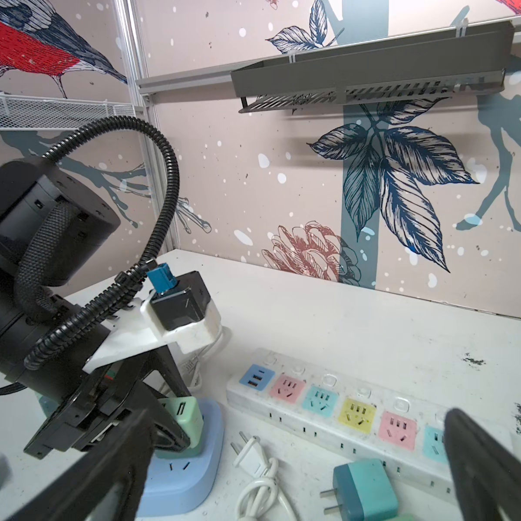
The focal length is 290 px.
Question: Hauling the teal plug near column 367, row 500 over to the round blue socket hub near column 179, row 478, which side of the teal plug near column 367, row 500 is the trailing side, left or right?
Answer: right

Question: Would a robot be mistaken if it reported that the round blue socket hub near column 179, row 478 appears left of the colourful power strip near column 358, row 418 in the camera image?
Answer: no

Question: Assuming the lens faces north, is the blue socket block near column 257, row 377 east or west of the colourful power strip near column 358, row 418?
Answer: west

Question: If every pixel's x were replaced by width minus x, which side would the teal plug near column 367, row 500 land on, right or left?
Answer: left

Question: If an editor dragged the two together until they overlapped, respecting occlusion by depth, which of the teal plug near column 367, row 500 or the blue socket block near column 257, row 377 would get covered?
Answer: the blue socket block

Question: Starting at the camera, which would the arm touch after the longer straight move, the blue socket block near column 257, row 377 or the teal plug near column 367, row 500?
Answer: the blue socket block

